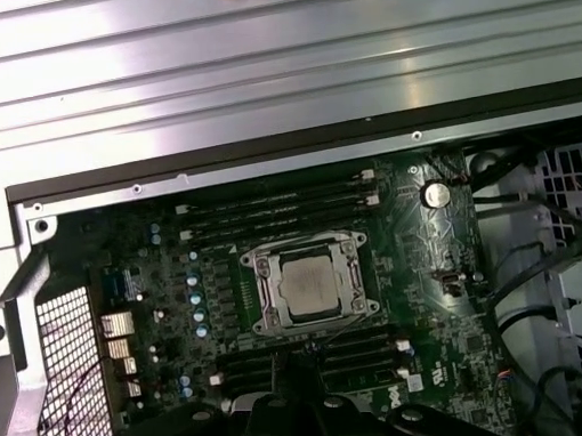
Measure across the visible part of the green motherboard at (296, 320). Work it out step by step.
Actual size ≈ 30.6 cm
Endpoints: (110, 355), (487, 286)
Apparent size = √((487 − 110)² + (355 − 286)²) = 383 px
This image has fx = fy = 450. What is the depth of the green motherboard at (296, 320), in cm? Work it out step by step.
Distance = focal length × actual size ÷ apparent size = 450 × 30.6 ÷ 383 = 36.0 cm
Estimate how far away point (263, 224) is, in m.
0.372
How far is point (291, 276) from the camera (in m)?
0.365
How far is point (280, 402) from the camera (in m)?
0.115
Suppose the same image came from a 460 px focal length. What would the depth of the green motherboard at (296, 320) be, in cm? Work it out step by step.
Distance = focal length × actual size ÷ apparent size = 460 × 30.6 ÷ 383 = 36.8 cm
